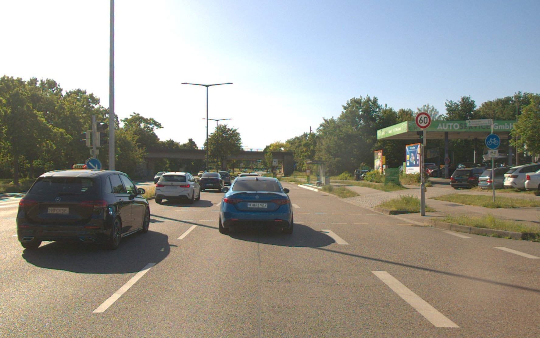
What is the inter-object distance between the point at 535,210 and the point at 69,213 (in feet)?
54.3

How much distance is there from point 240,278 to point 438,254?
4.43 m

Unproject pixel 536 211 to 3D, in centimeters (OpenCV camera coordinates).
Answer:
(956, 146, 1772)

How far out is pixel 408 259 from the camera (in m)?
9.09

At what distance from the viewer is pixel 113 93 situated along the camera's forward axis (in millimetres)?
20878

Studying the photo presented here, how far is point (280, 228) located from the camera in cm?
1156

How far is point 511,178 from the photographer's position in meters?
27.9

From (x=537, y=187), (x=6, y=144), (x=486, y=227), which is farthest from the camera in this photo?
(x=6, y=144)

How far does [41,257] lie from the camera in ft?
29.3

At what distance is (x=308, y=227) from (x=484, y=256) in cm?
578

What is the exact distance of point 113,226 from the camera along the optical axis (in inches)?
372

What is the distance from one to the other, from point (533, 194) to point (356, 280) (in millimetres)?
21566

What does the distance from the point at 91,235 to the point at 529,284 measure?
271 inches

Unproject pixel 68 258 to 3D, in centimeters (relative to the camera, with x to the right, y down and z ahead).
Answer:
(-357, 150, 869)

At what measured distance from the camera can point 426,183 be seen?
41.8 meters

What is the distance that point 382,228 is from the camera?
1438 cm

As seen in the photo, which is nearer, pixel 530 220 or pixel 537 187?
pixel 530 220

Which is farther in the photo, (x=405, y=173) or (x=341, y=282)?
(x=405, y=173)

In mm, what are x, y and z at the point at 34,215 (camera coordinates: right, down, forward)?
(-4046, 760, 8450)

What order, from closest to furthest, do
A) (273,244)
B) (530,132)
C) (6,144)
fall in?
(273,244) < (530,132) < (6,144)

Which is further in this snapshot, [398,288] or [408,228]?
[408,228]

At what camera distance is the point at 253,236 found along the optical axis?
12.1 meters

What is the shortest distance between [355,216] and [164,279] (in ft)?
40.8
